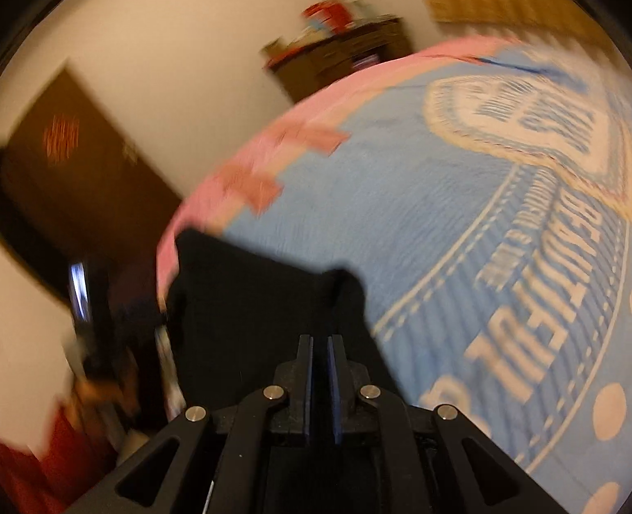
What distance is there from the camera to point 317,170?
29.3 centimetres

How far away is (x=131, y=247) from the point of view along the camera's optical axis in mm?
1595

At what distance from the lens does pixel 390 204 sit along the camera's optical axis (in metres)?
0.202

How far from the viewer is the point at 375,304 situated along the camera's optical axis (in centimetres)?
15.3

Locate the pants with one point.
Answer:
(248, 306)

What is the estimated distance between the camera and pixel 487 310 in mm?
112

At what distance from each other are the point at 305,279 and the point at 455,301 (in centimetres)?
10.5

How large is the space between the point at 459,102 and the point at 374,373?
0.351 meters

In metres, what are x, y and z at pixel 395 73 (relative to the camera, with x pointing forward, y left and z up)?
(0.387, -0.156, 0.372)

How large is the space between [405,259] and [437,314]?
47 mm

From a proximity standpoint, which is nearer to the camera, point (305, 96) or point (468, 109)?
point (468, 109)

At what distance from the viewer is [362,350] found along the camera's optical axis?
13.5 centimetres

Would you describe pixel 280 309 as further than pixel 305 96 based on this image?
No

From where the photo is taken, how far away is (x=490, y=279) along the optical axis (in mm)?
122

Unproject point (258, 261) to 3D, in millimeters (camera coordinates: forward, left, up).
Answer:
(222, 52, -3)

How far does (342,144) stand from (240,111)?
192.2cm

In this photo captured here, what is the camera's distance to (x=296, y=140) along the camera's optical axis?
36.4 centimetres

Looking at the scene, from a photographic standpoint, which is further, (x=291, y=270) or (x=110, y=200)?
(x=110, y=200)
